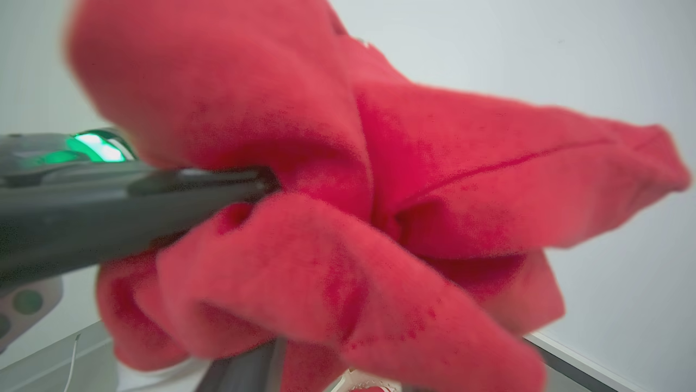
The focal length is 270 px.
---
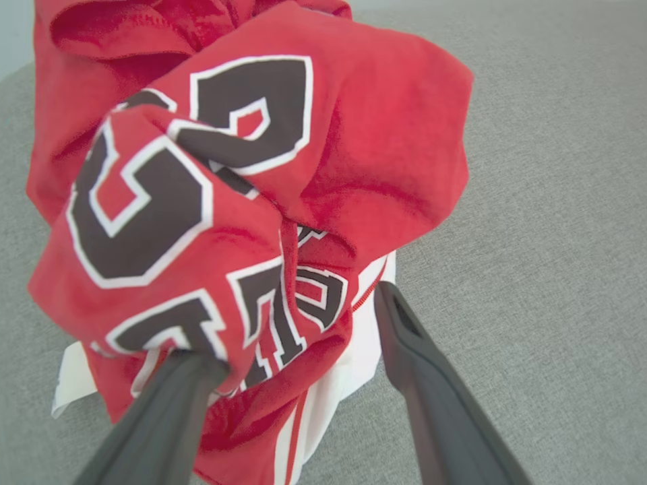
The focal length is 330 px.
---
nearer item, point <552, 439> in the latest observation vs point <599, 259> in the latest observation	point <552, 439> in the latest observation
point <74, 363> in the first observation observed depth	21.9 inches
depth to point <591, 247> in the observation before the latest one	17.2 inches
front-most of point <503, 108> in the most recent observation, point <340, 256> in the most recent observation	point <340, 256> in the most recent observation
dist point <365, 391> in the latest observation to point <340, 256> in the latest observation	3.0 inches
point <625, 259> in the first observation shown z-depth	15.9 inches
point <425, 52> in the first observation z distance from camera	21.0 inches
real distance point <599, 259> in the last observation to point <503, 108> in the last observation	4.6 inches
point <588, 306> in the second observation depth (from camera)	7.1 inches
